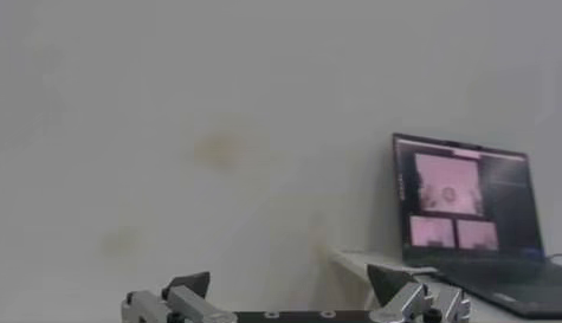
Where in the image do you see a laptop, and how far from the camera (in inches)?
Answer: [464, 205], 32.0 inches
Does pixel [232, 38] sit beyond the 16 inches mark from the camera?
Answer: Yes.
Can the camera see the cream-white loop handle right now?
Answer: No.
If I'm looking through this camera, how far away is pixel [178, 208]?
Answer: Around 27.5 inches.
